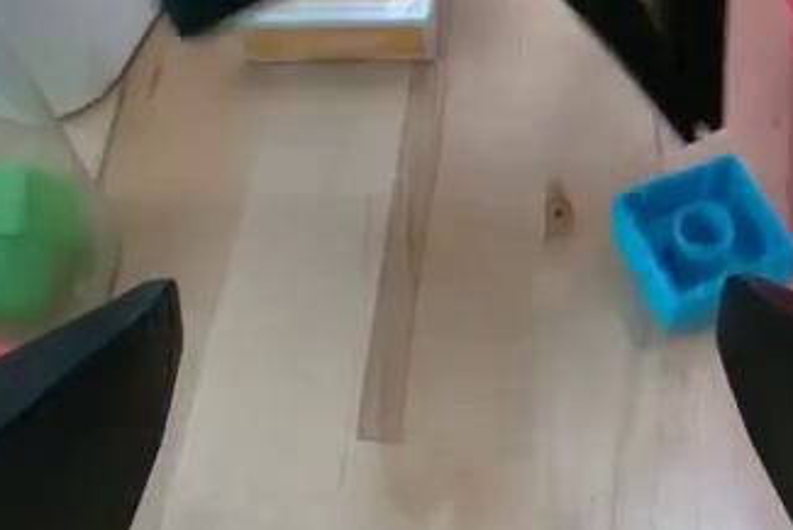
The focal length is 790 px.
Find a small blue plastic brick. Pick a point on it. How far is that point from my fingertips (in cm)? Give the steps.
Where the fingertips would meet: pixel (456, 309), depth ≈ 11.0 cm
Small blue plastic brick: pixel (699, 225), depth ≈ 18.9 cm
Ahead = object depth − fingertip depth = 18.9 − 11.0 = 7.9 cm
Right of the fingertips ≈ 6.6 cm
Down from the fingertips ≈ -0.6 cm
Distance = √(ahead² + right² + down²) = √(7.9² + 6.6² + (-0.6)²) = 10.3 cm
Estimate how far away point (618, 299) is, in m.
0.204
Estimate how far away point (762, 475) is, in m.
0.177
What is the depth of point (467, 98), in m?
0.248
